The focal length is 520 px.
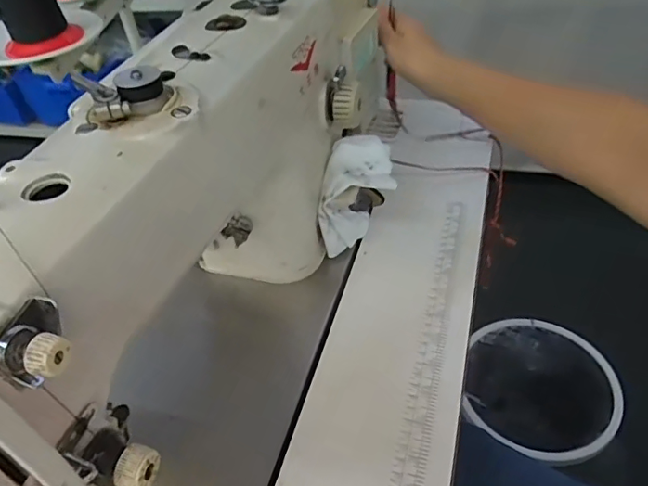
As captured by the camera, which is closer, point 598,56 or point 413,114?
point 413,114

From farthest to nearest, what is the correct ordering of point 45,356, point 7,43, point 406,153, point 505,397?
1. point 505,397
2. point 406,153
3. point 7,43
4. point 45,356

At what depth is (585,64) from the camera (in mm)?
1489

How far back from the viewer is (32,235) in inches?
8.48

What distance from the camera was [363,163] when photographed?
1.524 feet

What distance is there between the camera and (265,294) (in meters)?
0.486

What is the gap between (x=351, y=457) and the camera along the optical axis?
14.57 inches

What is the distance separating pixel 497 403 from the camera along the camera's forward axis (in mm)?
1138

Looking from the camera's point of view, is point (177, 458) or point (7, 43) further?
point (7, 43)

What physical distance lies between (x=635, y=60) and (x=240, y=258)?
143.5 centimetres

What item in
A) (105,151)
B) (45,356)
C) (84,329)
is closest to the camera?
(45,356)

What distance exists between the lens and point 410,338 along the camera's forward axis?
1.424 feet

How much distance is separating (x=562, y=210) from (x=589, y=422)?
1.775ft

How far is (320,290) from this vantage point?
493mm

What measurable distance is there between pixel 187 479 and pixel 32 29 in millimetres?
390

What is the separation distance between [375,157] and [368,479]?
0.863 feet

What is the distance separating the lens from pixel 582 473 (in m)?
0.848

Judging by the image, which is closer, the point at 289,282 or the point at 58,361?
the point at 58,361

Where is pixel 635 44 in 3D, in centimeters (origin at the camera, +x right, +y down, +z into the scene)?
(81.6, -52.2, 137.2)

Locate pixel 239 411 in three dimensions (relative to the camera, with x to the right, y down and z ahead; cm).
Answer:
(-6.8, 13.6, 42.3)

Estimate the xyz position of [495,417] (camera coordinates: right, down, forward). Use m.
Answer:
(0.374, 0.383, 1.144)

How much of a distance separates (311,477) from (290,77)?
279 mm

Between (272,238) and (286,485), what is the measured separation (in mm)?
195
